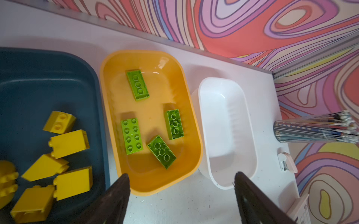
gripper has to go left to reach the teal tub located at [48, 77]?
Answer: yes
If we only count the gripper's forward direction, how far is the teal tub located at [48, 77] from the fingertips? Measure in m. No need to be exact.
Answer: About 0.16 m.
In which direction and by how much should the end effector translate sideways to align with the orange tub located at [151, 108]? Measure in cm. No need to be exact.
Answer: About 7 cm left.
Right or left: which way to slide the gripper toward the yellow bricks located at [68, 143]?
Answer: Confirmed: left.
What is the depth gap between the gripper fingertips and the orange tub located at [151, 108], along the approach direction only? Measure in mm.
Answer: Estimated 208 mm.
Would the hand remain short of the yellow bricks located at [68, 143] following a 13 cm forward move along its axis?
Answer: no
